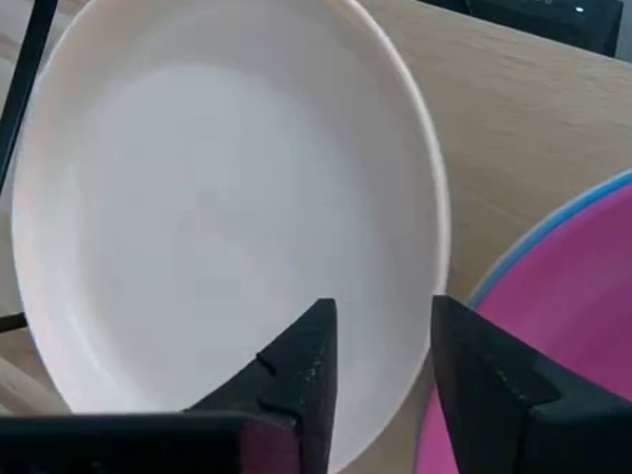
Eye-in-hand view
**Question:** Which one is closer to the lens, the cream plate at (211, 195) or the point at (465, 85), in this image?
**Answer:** The point at (465, 85)

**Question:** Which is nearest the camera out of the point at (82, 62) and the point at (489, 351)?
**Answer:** The point at (489, 351)

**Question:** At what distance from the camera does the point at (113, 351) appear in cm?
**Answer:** 21.1 cm

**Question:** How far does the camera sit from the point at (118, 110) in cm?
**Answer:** 20.2 cm

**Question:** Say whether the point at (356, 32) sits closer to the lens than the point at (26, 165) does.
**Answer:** Yep

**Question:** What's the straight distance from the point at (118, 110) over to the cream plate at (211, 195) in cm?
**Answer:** 5.5 cm

